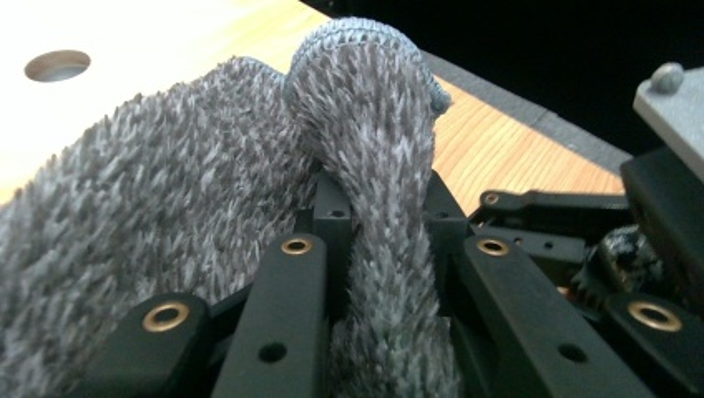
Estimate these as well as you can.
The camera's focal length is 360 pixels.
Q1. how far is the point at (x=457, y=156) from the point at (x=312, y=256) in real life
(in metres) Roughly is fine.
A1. Around 0.24 metres.

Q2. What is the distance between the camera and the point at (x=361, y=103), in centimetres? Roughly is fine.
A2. Around 9 centimetres.

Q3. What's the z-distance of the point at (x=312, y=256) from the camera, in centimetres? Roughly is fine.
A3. Around 7 centimetres.

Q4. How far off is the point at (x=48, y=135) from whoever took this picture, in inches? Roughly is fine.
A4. Around 10 inches.

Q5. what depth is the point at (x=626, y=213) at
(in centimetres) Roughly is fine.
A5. Around 12 centimetres.

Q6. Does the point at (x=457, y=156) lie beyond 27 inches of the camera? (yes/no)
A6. No.

